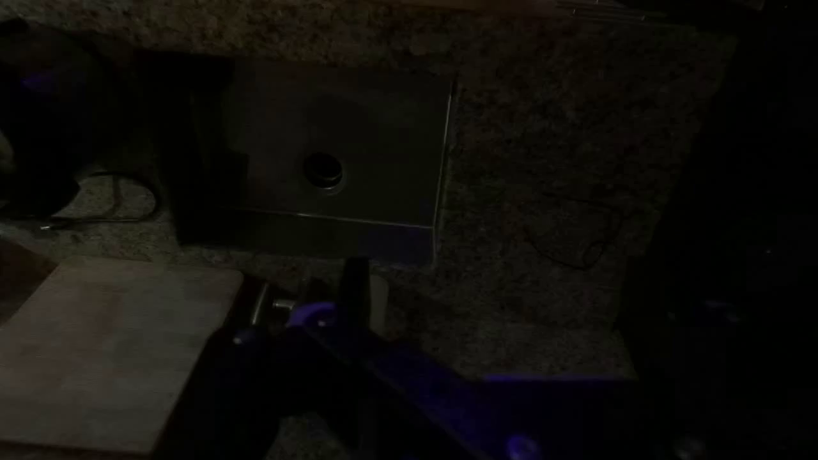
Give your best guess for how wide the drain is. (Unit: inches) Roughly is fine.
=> 4
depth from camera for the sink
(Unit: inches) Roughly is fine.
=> 38
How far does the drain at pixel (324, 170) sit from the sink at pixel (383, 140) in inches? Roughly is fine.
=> 6
